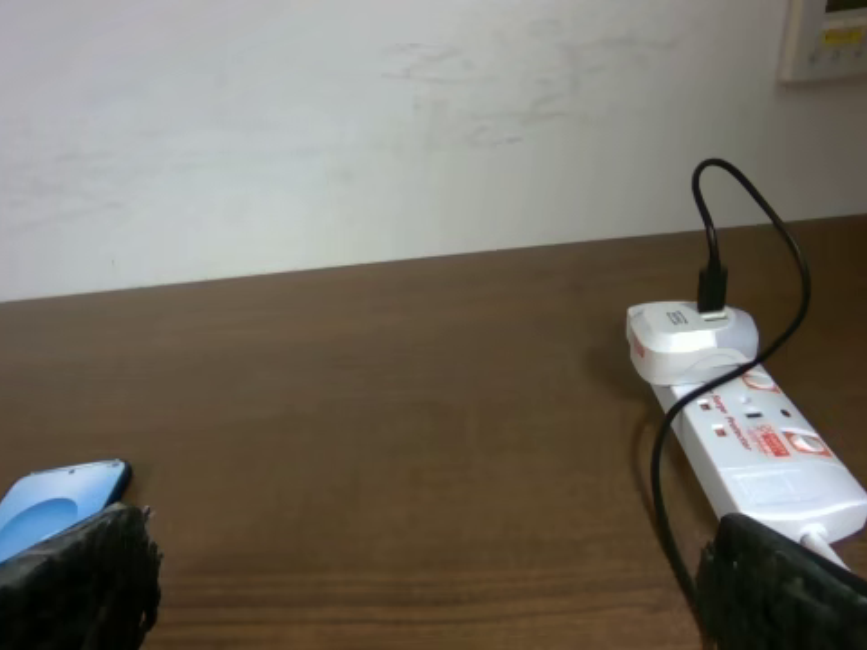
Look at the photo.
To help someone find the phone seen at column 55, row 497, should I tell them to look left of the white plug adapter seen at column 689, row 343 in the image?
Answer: yes
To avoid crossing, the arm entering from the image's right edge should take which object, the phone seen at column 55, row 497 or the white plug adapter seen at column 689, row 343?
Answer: the white plug adapter
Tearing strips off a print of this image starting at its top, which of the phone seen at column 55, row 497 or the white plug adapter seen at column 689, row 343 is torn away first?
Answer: the white plug adapter
